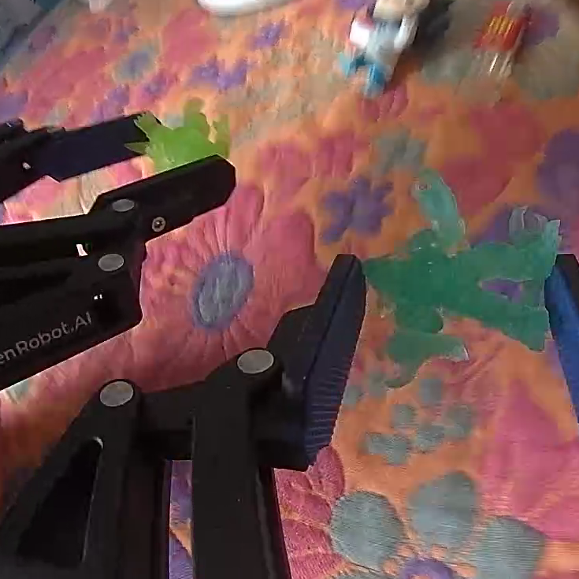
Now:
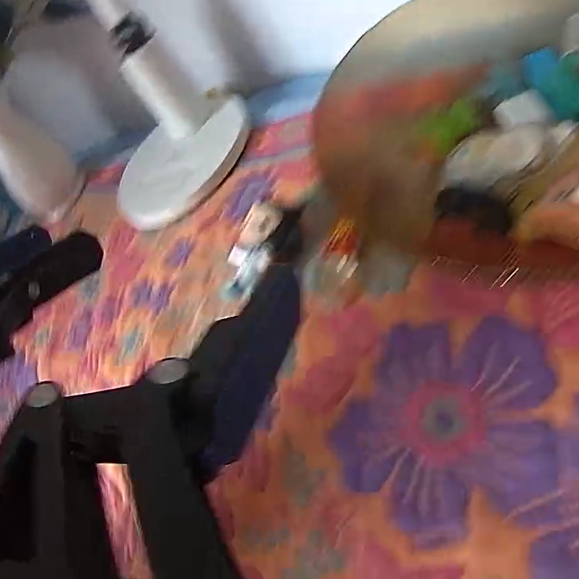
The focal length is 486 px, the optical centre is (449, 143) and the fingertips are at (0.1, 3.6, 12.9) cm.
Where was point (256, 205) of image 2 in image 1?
out of view
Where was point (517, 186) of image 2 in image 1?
out of view
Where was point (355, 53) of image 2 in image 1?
out of view
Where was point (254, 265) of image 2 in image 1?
[389, 40]
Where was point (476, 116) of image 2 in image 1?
out of view
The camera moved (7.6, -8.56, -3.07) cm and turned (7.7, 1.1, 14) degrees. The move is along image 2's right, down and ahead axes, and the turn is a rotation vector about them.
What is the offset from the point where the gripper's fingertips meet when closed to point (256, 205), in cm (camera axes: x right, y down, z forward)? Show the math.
Match in image 1: out of view, so can't triangulate
Estimated depth ≈ 29.5 cm
Right of the camera ≈ -12.5 cm
Down from the camera ≈ 4.0 cm
From the fingertips = (right, down, depth) − fingertips = (-12.5, 4.0, 29.5) − (0.1, 3.6, 12.9) = (-12.6, 0.4, 16.6) cm
Is that point where the fingertips would close? no
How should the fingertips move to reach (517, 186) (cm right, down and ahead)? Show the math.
Match in image 1: out of view, so can't triangulate
Estimated depth ≈ 26.0 cm
Right of the camera = (x − centre x) × depth ÷ focal length = (517 − 449) × 26.0 ÷ 486 = 3.6 cm
Down from the camera = (y − centre y) × depth ÷ focal length = (186 − 143) × 26.0 ÷ 486 = 2.3 cm
From the fingertips = (right, down, depth) − fingertips = (3.6, 2.3, 26.0) − (0.1, 3.6, 12.9) = (3.5, -1.3, 13.1) cm
Is that point where the fingertips would close? no
